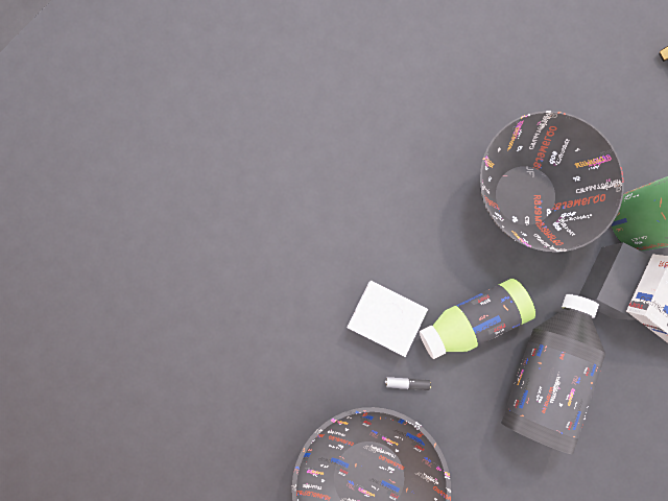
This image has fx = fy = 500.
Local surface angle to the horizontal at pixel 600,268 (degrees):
90°
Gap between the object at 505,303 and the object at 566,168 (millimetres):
38 mm
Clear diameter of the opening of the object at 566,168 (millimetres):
132 mm
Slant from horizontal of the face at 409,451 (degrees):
35°
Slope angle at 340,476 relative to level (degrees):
0°
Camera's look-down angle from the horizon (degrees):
84°
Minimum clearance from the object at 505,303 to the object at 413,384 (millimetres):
26 mm
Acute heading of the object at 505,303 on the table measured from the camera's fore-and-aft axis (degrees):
62°
